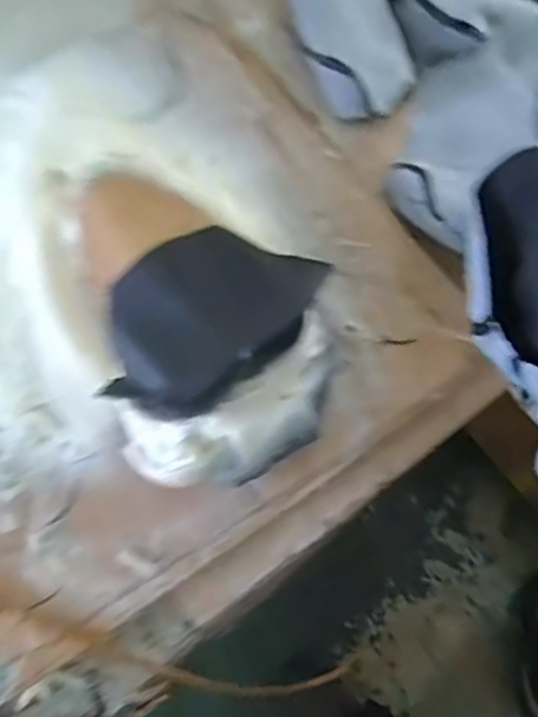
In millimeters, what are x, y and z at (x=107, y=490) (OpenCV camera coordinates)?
(-156, 127, 639)

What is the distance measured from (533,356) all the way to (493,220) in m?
0.093

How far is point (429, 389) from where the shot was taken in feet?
2.181

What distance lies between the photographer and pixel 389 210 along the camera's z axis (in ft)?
2.379

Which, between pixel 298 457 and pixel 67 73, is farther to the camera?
pixel 67 73

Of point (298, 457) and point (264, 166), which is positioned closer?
point (298, 457)

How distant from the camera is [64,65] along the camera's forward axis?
78.4cm

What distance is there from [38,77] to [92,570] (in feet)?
1.841

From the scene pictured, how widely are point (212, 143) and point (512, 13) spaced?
0.397 metres

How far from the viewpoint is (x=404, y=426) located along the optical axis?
66.2cm

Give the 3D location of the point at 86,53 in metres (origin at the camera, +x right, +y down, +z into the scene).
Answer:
(-0.214, -0.359, 0.786)

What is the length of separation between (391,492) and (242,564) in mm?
800

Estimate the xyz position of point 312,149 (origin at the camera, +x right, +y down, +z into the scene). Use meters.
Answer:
(0.049, -0.234, 0.746)

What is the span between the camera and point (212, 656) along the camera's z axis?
1210 millimetres

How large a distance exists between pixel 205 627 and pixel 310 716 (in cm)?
76.4

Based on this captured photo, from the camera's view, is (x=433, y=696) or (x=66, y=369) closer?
(x=66, y=369)

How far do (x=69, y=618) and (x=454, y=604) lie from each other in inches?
37.12

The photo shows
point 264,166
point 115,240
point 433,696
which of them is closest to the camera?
point 115,240

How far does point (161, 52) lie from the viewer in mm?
775

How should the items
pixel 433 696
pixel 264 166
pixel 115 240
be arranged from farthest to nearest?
pixel 433 696 > pixel 264 166 > pixel 115 240

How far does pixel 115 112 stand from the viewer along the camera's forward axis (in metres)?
0.751

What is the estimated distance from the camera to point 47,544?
625mm

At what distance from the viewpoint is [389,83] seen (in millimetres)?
767
